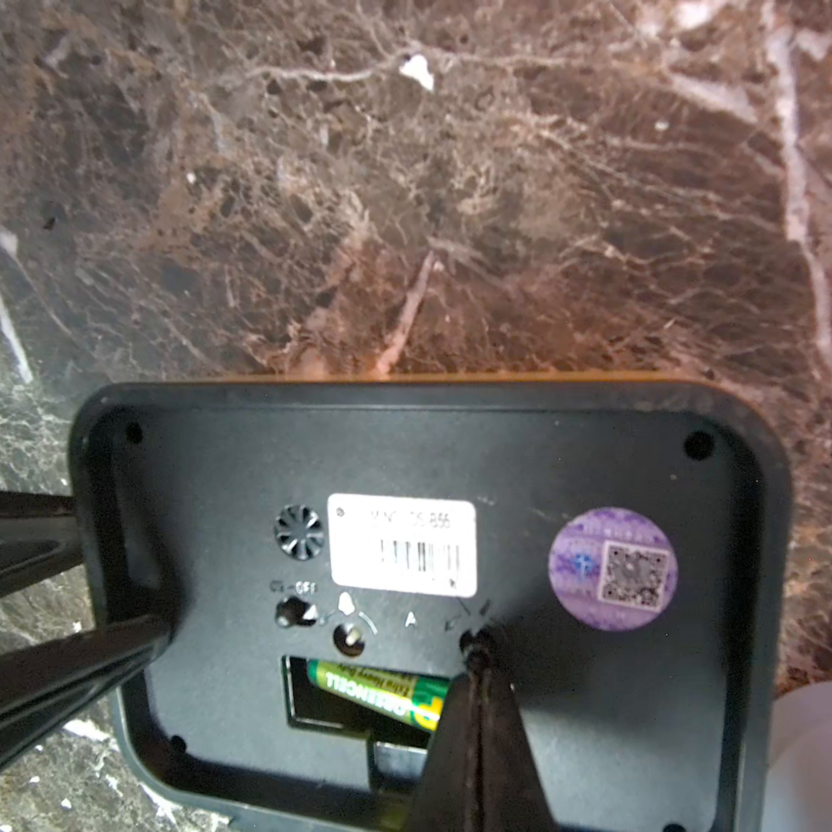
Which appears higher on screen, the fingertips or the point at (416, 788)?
The fingertips are higher in the shot.
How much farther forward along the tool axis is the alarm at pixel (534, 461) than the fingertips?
The alarm at pixel (534, 461) lies ahead of the gripper tips, along the gripper axis, by 1.1 centimeters.
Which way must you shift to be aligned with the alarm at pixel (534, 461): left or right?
To bring the tool in line with the alarm at pixel (534, 461), nudge it right.
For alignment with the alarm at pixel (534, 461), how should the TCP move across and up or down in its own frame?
The alignment correction needed for the alarm at pixel (534, 461) in the end effector's frame is 1.0 centimeters to the right and 4.4 centimeters up.
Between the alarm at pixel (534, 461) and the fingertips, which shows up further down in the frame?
In the frame, the fingertips appear further down.
